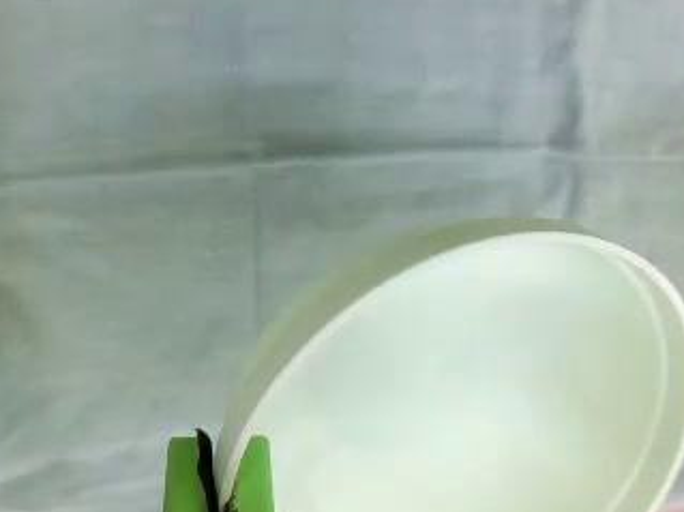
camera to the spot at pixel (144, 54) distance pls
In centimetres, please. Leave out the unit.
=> 20.8
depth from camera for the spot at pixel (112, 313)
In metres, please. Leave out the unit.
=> 0.233
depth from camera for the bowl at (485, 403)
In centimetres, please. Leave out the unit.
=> 19.0
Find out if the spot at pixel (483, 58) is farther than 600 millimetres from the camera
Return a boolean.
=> False
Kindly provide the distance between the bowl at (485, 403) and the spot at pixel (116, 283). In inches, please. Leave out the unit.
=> 4.6
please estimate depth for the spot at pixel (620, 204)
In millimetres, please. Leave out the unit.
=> 270
